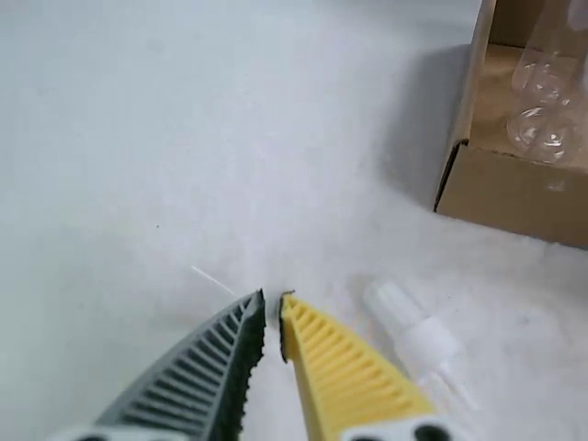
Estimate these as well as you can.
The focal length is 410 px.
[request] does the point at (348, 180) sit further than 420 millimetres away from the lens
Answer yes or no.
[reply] no
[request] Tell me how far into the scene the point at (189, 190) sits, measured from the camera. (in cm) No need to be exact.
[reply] about 23 centimetres
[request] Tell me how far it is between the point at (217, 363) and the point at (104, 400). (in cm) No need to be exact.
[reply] about 11 centimetres
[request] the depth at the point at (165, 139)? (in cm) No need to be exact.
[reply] about 25 centimetres
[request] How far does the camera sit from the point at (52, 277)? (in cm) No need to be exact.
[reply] about 21 centimetres
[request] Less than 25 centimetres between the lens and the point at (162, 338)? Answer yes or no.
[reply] yes
